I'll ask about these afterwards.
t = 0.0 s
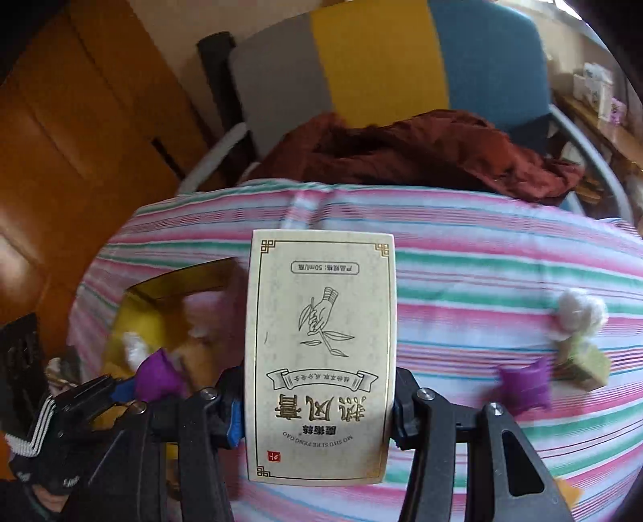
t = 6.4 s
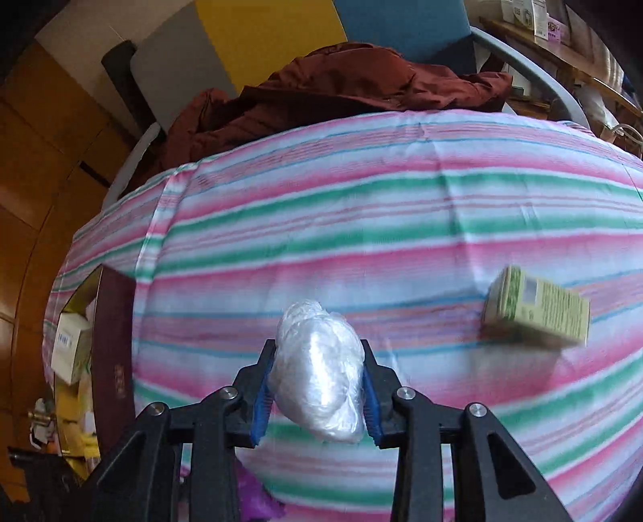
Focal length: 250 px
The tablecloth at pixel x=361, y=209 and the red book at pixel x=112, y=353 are 11.0 in apart.
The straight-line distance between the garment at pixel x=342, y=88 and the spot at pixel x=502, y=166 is 9.5 in.
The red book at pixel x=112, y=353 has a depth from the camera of 7.2 in.
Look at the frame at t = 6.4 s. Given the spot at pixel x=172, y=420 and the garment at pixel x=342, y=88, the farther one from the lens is the garment at pixel x=342, y=88.
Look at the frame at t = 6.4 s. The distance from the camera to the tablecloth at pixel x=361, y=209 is 7.2 in.
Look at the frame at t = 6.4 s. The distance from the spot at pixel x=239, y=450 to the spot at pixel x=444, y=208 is 9.2 in.
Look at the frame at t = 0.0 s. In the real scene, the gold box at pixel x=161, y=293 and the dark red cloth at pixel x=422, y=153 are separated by 19.5 in, point to point.
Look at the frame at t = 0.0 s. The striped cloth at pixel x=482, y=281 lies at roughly 8.6 in from the camera.
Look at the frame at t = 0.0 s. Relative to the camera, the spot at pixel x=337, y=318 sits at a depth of 3.2 in.
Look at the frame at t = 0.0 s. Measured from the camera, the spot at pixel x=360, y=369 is 3.1 in away.
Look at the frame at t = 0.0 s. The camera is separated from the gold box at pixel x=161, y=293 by 14.2 in.
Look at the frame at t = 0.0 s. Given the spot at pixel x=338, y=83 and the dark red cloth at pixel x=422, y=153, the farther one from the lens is the spot at pixel x=338, y=83.
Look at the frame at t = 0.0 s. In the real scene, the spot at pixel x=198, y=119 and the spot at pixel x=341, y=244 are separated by 59.5 in, point to point.
